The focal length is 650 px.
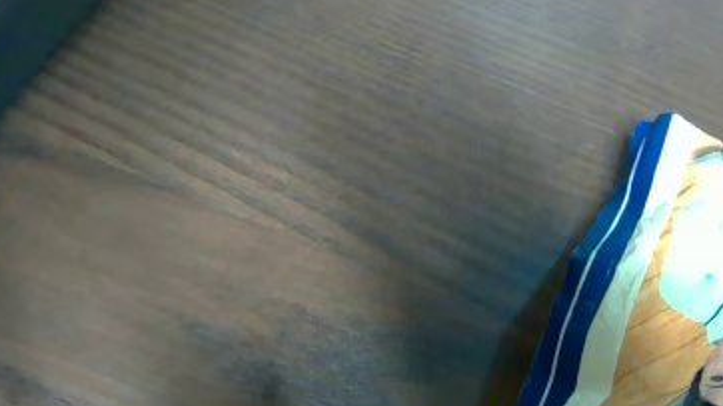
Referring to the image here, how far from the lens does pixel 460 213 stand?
0.196 metres

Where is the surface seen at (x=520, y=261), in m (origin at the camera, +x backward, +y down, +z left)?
(-0.189, 0.017, -0.048)

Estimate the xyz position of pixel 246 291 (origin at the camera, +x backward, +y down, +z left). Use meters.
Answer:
(-0.182, 0.024, 0.031)

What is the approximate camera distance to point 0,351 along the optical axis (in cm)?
17.2

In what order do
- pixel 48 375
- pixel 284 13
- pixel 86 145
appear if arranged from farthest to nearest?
pixel 284 13 > pixel 86 145 > pixel 48 375

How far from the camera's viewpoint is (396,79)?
21.7cm

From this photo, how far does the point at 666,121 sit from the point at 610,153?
0.034 meters

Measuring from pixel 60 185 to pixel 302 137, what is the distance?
7.0 centimetres

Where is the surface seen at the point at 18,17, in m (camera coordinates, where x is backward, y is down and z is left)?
(-0.194, -0.052, 0.095)

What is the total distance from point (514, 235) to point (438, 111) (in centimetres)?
4.9

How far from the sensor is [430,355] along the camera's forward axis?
0.576 feet

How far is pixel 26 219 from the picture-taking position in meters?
0.189

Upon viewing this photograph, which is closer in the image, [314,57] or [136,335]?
[136,335]

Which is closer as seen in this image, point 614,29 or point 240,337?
point 240,337

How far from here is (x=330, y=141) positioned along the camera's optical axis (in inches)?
8.07

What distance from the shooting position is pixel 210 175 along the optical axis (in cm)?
19.8

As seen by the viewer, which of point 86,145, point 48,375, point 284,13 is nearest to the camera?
point 48,375

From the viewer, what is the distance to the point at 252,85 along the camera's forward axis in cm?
21.3

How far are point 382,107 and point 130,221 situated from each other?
0.083 metres

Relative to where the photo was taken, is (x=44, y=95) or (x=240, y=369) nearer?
(x=240, y=369)

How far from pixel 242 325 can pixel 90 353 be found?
3.9 cm

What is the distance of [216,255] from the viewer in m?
0.186

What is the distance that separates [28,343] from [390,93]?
126 mm
